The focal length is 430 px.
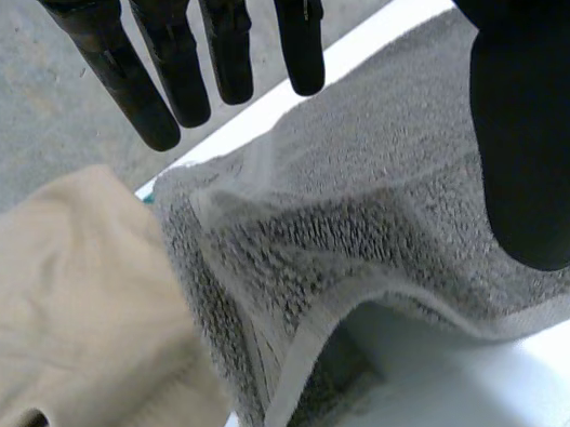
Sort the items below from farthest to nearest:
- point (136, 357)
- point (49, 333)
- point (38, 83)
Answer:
1. point (38, 83)
2. point (49, 333)
3. point (136, 357)

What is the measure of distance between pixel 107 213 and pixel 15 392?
4.40 inches

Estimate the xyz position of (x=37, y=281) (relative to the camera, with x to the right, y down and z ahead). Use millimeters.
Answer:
(-134, 37, 233)

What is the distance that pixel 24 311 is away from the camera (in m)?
0.215

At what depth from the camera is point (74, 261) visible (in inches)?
9.43

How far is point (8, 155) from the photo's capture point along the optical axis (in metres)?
0.525

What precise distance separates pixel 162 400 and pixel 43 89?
0.484 metres

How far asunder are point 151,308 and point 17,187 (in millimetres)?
450

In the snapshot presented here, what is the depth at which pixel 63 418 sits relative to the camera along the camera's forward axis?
0.464 ft

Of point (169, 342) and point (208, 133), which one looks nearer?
point (169, 342)

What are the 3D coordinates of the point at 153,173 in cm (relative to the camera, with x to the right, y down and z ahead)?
(-18.2, -5.5, 59.7)

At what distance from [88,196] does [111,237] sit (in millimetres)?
51

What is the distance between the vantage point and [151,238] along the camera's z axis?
0.744 feet

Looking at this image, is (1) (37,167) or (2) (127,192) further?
(1) (37,167)

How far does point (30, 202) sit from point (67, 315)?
0.135 meters

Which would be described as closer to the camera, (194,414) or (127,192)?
(194,414)

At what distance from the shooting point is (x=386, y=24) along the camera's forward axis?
560 mm

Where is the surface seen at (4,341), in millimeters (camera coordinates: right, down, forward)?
(-129, 59, 199)

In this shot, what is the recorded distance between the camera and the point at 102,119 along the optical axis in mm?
550

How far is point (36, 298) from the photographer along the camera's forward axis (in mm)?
222

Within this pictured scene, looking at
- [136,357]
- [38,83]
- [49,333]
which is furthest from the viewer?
[38,83]

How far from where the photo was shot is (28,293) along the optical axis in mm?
226

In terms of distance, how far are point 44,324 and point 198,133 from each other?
0.429 m
